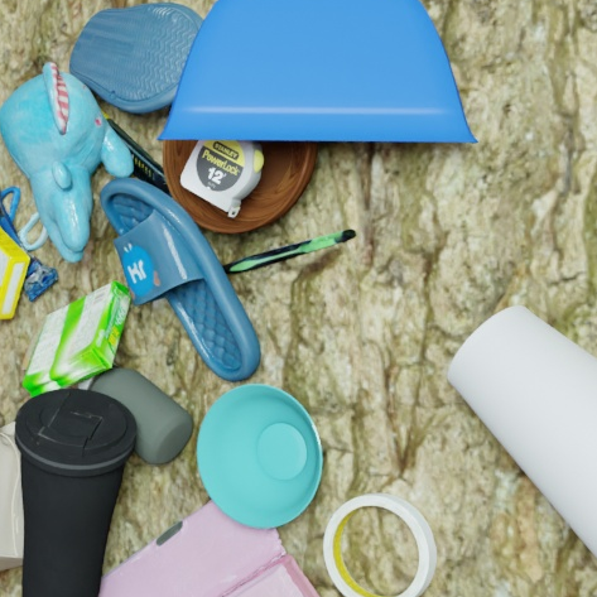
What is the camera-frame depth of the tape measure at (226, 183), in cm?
97.4
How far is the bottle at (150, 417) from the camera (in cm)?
107.5
